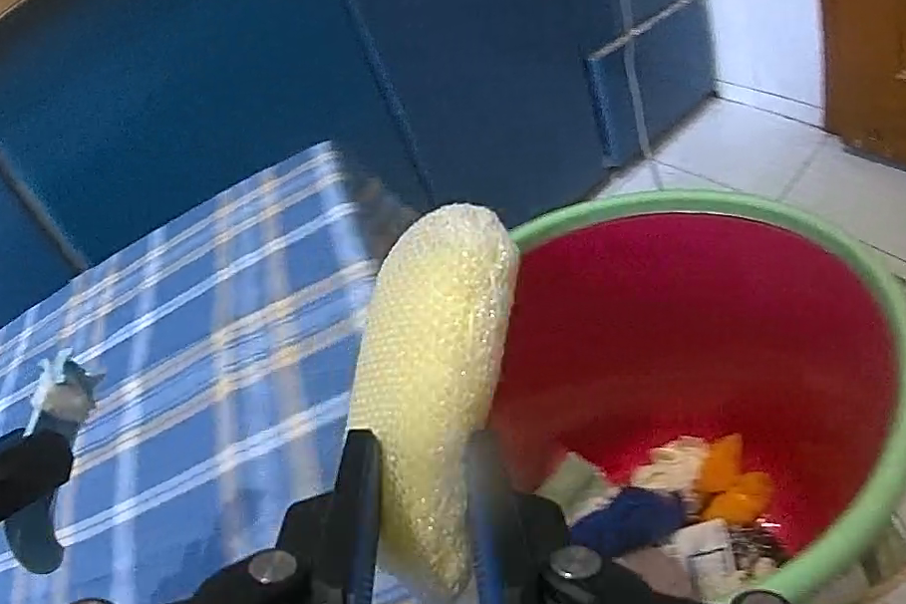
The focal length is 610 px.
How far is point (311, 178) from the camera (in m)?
0.435
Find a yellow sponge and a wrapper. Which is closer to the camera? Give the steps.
Yellow sponge: pixel (440, 371), depth ≈ 12.6 cm
Wrapper: pixel (61, 391), depth ≈ 17.1 cm
Depths: 12.6 < 17.1
Closer: yellow sponge
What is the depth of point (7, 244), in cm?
60.1
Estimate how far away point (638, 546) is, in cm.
35.1
